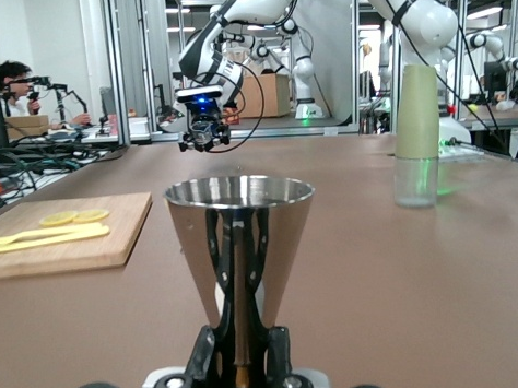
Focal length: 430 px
Q: In a mirror-image copy of this photo, is the jigger to the left or right of the bottle seen at column 418, row 113?
A: right
Q: If a printer prints this photo starting from its bottom edge, which of the bottle seen at column 418, row 113 or the jigger gets printed first?
A: the jigger
Q: Sweeping your eyes right to left across the picture, which one do you see second, the jigger or the bottle seen at column 418, row 113?
A: the jigger
Q: In a depth image where larger numbers mean farther from the camera, which would have the larger value, the jigger or the bottle seen at column 418, row 113?
A: the bottle
